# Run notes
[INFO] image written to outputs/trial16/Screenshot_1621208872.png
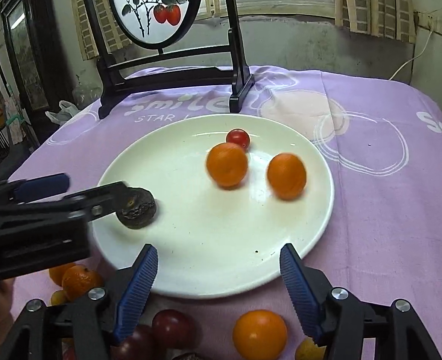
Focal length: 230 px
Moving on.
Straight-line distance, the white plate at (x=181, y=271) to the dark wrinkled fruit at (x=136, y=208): 77 millimetres.
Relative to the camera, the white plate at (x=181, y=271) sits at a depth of 188 millimetres.
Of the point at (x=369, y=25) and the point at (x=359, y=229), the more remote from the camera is the point at (x=369, y=25).
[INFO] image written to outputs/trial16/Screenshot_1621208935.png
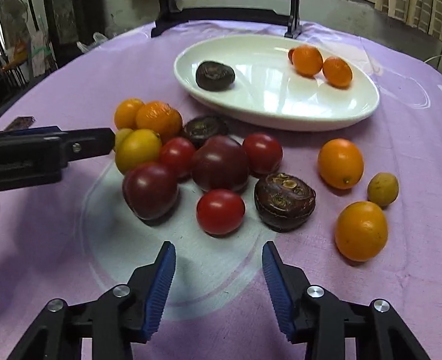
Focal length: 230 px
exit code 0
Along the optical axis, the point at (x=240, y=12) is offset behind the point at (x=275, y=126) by 260 millimetres.
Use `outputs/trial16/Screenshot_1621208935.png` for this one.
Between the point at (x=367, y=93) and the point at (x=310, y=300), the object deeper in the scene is the point at (x=367, y=93).
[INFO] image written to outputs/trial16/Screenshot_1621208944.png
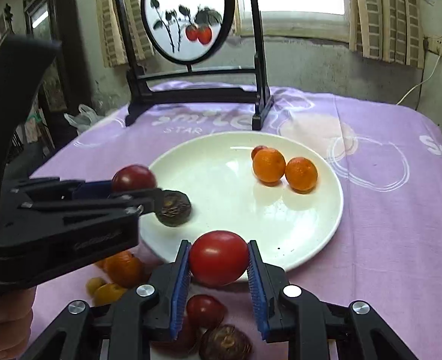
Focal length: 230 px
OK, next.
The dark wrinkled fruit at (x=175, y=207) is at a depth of 261 millimetres.
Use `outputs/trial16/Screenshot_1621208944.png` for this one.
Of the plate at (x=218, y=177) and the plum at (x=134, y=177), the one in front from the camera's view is the plum.
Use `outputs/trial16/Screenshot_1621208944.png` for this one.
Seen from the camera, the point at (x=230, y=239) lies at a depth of 110 millimetres.
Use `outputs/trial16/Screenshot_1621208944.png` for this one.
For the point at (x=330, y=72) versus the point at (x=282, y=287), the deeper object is the point at (x=330, y=72).
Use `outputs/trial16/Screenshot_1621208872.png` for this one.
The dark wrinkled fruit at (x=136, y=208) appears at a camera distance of 218 millimetres.
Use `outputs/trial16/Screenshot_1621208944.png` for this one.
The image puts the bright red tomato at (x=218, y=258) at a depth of 104 millimetres.
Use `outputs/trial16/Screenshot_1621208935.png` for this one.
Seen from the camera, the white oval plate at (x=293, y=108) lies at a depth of 233 millimetres.
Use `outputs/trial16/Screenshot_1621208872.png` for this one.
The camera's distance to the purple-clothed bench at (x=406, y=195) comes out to 200 millimetres.
